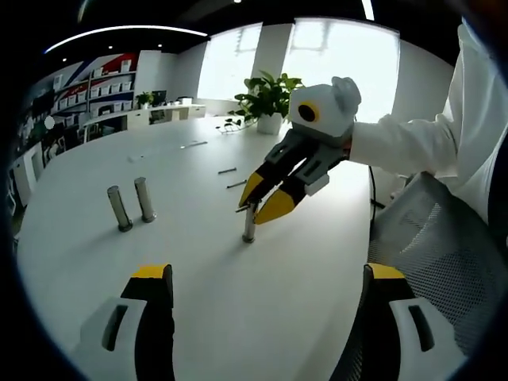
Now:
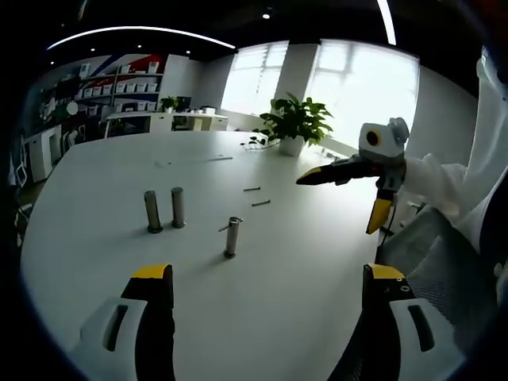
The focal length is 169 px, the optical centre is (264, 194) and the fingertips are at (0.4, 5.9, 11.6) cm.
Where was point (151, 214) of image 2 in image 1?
[117, 211]
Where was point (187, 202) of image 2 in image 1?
[153, 192]
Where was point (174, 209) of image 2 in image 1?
[140, 202]
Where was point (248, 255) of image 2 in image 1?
[224, 243]
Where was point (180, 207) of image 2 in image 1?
[146, 199]
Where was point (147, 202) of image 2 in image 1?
[111, 199]
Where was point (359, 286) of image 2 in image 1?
[357, 274]
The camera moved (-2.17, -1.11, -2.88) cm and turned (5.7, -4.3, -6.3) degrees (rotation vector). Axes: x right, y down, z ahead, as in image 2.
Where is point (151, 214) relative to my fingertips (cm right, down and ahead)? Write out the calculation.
Same point in image 1: (117, 211)
Lens distortion: too large to triangulate
Depth by eye ≈ 20.7 cm
Right of the camera ≈ -16.8 cm
Down from the camera ≈ 3.0 cm
Offset = (right, down, depth) − fingertips = (-16.8, 3.0, 20.7) − (0.4, 5.9, 11.6) = (-17.2, -2.9, 9.1) cm
Would the fingertips close on that exact spot? no
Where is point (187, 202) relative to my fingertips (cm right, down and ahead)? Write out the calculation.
Same point in image 1: (153, 192)
Lens distortion: too large to triangulate
Depth by eye ≈ 31.8 cm
Right of the camera ≈ -15.7 cm
Down from the camera ≈ 1.6 cm
Offset = (right, down, depth) − fingertips = (-15.7, 1.6, 31.8) − (0.4, 5.9, 11.6) = (-16.1, -4.3, 20.2) cm
Would the fingertips close on that exact spot? no
